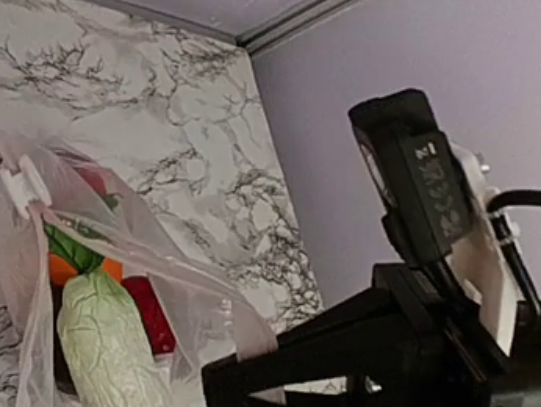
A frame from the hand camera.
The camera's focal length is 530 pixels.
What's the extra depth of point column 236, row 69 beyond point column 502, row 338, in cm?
Depth difference is 58.6 cm.

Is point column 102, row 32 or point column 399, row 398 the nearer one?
Going with point column 399, row 398.

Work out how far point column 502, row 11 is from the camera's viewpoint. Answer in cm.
I'd say 61.8 cm.

